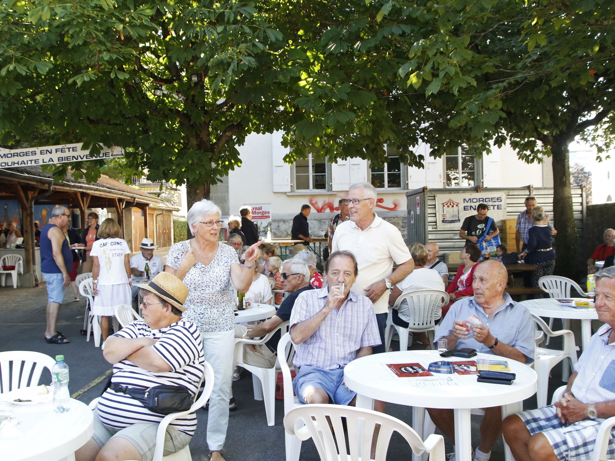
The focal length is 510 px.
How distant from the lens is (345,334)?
3.34 m

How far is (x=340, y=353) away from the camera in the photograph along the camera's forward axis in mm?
3302

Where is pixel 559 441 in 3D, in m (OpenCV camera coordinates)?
(1.20, 1.01, 2.46)

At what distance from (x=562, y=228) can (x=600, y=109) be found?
7.27ft

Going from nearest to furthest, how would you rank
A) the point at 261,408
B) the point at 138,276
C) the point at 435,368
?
the point at 435,368 < the point at 261,408 < the point at 138,276

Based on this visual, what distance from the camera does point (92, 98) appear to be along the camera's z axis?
6.81 m

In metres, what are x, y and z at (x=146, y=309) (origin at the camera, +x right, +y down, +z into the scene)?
(-0.87, 0.43, 2.77)

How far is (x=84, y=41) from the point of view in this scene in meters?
5.48

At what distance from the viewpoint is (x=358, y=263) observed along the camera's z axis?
12.8 feet

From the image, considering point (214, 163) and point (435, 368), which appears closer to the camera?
point (435, 368)

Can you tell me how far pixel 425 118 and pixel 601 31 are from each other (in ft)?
12.7

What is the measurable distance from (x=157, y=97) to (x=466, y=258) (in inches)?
205

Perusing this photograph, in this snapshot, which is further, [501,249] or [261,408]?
[501,249]

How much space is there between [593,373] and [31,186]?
14.3m

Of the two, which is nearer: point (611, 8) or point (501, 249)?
point (611, 8)

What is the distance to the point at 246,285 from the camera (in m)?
3.49

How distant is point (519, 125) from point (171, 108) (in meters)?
5.46

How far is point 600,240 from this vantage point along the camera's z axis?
12.3 meters

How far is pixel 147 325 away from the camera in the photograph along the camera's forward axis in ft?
9.44

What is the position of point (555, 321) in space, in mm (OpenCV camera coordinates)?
(3712, 1355, 7699)

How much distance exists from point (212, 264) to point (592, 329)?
14.8 ft

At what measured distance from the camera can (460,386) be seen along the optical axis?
99.8 inches

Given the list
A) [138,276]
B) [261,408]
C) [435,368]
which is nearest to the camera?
[435,368]
